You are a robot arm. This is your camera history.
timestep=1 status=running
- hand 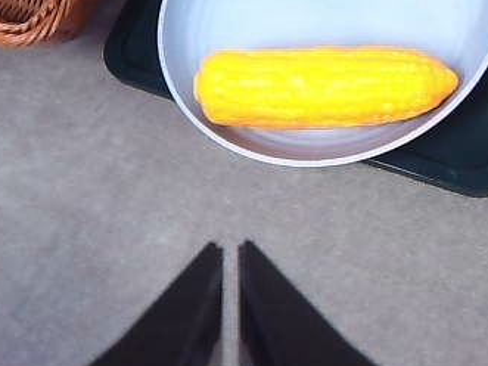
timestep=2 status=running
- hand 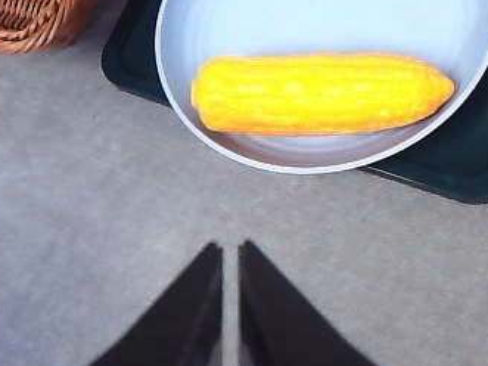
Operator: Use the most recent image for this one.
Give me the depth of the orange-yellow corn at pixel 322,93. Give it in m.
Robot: Looks like 0.341 meters.
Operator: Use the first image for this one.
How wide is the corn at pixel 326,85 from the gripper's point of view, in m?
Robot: About 0.043 meters across.
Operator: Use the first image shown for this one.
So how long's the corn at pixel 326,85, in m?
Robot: About 0.136 meters.
